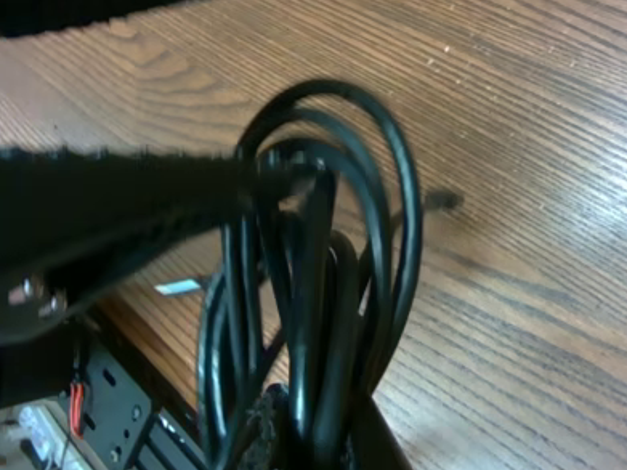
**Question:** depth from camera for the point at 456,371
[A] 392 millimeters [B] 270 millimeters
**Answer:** [B] 270 millimeters

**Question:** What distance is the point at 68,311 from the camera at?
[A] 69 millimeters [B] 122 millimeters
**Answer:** [B] 122 millimeters

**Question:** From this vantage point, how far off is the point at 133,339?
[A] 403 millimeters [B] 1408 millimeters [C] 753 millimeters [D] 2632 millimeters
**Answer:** [A] 403 millimeters

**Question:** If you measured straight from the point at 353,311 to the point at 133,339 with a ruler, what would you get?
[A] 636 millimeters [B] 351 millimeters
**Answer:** [B] 351 millimeters

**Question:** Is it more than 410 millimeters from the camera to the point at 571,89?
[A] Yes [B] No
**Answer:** [B] No

